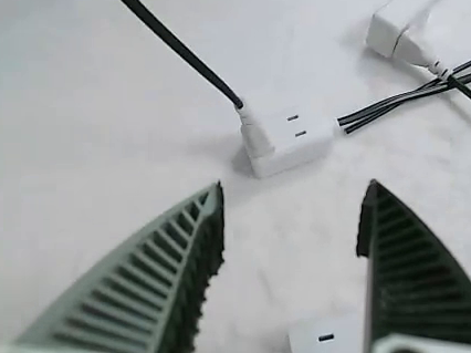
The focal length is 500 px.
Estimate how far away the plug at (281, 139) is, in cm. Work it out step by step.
Real size ≈ 5.3 cm
Edge pixels: (243, 139), (332, 139)
Size in pixels = 332 - 243 = 89 px
Depth = focal length * real size / size in pixels = 500 * 5.3 / 89 = 29.8 cm
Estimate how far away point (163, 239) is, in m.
0.10
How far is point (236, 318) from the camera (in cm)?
25.2
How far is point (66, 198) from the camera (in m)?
0.30
